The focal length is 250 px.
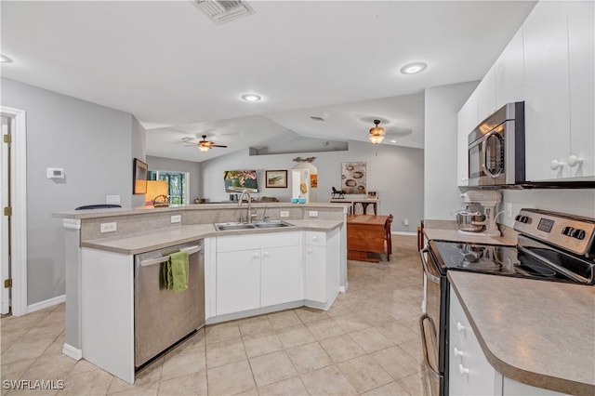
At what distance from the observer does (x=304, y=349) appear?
1987 mm

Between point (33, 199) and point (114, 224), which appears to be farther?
point (33, 199)

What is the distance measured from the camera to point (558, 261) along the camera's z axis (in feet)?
3.88

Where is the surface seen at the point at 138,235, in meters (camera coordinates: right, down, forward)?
(-1.30, 0.31, 2.08)

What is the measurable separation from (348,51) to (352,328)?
93.6 inches

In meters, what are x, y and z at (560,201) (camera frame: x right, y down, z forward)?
(1.48, 0.02, 1.44)

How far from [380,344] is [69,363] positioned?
7.58 ft

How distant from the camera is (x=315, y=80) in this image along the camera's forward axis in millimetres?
2633

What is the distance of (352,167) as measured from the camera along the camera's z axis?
7664 millimetres

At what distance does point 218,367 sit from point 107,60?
2.62 m

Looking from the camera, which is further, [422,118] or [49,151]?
[422,118]

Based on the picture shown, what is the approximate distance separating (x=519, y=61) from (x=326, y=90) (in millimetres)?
1881

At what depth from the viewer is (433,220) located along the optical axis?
2.71 meters

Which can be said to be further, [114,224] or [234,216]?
[234,216]

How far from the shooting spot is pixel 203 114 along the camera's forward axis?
3855 mm

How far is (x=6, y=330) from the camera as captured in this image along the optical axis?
7.45 ft

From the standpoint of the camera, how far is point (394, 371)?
174cm

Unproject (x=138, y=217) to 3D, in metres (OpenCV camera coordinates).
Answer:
(-1.38, 0.16, 2.20)

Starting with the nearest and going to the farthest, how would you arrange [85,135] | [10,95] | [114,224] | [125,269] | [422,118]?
[125,269], [114,224], [10,95], [85,135], [422,118]

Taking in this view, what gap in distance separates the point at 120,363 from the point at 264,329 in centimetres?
106

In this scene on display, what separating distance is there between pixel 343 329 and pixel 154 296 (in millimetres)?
1574

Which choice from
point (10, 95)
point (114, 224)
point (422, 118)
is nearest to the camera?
point (114, 224)

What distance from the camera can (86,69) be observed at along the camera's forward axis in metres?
2.31
